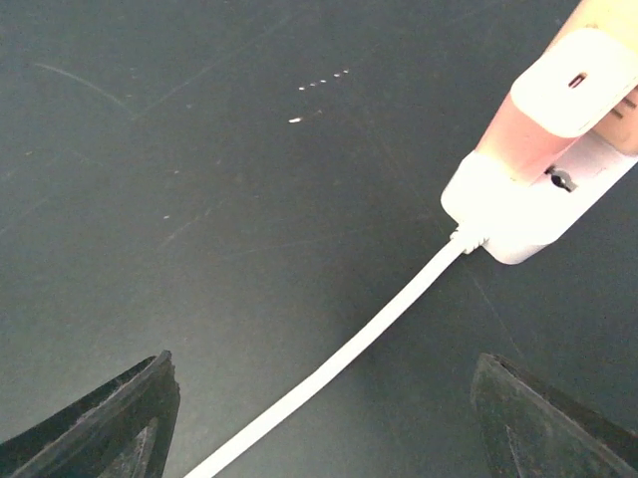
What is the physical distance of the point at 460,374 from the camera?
0.170 meters

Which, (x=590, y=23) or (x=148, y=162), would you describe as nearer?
(x=590, y=23)

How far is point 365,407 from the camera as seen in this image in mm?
169

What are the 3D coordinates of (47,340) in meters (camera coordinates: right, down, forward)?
(-0.129, 0.048, 0.188)

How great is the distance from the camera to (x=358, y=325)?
179 millimetres

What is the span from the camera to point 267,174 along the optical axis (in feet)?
0.670

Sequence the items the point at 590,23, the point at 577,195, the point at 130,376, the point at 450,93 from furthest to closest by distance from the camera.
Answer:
the point at 450,93 > the point at 577,195 > the point at 590,23 > the point at 130,376

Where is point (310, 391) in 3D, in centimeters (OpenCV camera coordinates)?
(-0.2, 6.6, 17.1)

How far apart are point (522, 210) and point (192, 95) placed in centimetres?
18.1

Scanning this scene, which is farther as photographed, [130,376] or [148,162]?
[148,162]

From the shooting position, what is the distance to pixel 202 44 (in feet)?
0.762

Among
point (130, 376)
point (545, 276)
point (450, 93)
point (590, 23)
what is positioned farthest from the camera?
point (450, 93)

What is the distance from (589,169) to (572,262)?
0.148 ft

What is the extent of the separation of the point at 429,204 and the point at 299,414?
11.5 cm

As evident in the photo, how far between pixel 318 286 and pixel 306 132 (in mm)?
83

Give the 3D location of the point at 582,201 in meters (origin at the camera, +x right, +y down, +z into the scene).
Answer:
(0.107, -0.016, 0.155)

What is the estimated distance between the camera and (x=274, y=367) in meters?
0.176

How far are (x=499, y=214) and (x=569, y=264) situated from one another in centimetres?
5.1

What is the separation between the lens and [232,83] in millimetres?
223

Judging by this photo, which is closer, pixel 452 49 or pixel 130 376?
pixel 130 376

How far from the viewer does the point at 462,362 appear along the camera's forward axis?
171 millimetres

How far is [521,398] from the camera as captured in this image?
7.5 cm

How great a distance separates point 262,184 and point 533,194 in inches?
4.89
